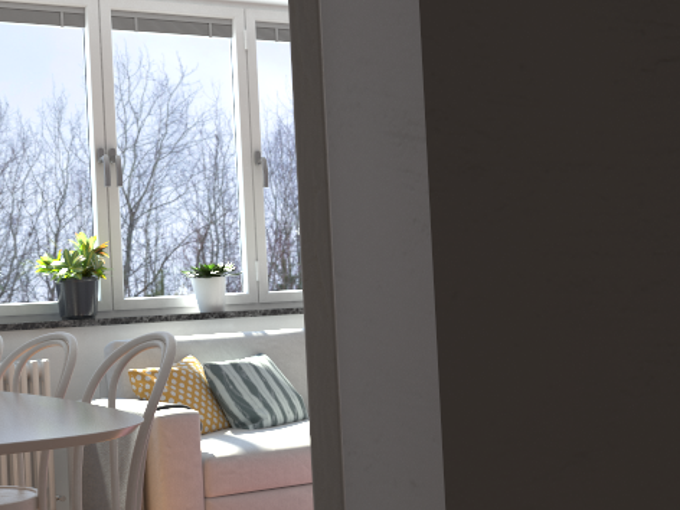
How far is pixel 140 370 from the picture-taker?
196 inches

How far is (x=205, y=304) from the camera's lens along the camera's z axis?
5908 mm

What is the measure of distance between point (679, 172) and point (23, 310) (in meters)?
5.08

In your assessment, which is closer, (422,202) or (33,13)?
(422,202)

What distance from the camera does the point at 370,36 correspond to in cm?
73

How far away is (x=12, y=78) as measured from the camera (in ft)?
18.6

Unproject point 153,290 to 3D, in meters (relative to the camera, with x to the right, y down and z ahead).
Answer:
(-0.88, 0.17, 5.98)

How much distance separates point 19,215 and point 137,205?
571 mm

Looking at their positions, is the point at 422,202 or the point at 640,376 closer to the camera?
the point at 422,202

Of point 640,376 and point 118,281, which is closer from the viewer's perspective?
point 640,376

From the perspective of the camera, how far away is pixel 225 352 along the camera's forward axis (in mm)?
5478

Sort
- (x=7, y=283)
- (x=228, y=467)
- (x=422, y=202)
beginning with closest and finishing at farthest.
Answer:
(x=422, y=202), (x=228, y=467), (x=7, y=283)

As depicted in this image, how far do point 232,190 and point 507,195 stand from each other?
5563 millimetres

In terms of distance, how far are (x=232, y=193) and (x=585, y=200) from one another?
553 centimetres

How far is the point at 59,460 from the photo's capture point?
5.43 meters

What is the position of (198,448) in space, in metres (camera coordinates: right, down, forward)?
(-0.51, 0.69, 4.54)

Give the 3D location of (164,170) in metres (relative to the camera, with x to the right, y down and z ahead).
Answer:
(-0.83, -0.40, 6.05)

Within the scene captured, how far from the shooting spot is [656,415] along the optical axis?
77cm

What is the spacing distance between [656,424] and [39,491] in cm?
264

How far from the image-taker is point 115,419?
7.68 feet

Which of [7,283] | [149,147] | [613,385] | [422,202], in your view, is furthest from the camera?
[149,147]

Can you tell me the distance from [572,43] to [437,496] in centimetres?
27

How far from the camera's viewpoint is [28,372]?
17.0 ft
